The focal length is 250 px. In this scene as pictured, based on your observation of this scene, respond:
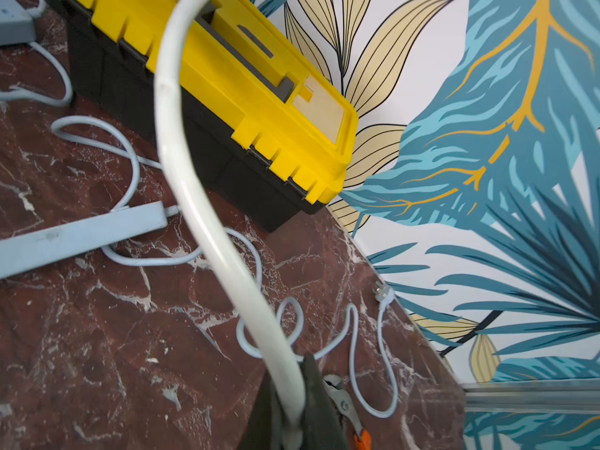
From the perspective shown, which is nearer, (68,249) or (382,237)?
(68,249)

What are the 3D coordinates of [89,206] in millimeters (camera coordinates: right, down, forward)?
(-240, -19, 276)

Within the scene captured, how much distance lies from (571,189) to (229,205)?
19.88 inches

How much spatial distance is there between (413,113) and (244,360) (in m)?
0.442

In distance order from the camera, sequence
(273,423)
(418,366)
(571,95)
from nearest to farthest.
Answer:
1. (273,423)
2. (571,95)
3. (418,366)

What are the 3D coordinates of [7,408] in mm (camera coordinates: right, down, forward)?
(-228, 133, 187)

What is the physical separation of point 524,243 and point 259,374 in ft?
1.523

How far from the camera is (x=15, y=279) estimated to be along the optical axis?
0.218 metres

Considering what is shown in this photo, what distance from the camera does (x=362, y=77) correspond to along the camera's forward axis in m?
0.450

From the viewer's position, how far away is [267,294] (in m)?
0.370

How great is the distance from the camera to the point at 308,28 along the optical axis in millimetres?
458

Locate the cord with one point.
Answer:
(186, 175)

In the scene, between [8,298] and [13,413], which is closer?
[13,413]

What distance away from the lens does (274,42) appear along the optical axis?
0.325m

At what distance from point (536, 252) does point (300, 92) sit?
452mm

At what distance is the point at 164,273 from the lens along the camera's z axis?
0.296 meters

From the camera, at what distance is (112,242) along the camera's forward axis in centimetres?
23.8

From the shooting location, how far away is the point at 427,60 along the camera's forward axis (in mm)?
398
